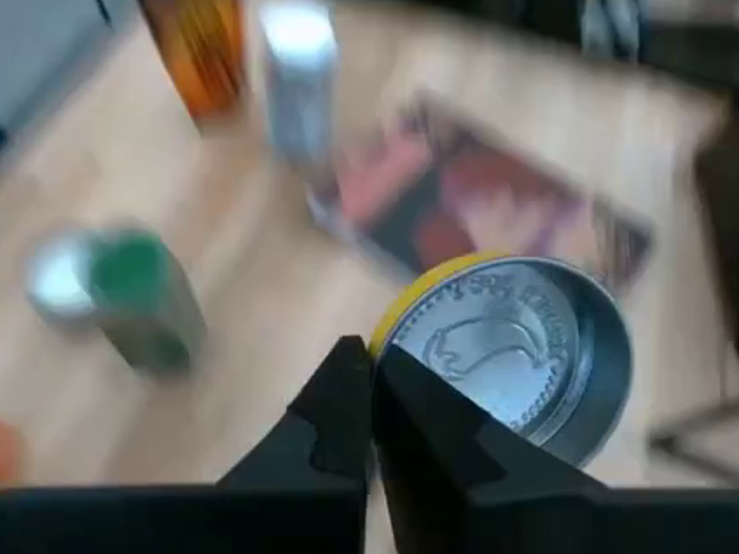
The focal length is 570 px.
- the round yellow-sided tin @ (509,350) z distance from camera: 5.0 inches.
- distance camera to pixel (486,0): 20.9 inches.
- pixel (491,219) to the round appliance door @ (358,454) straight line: Not found.
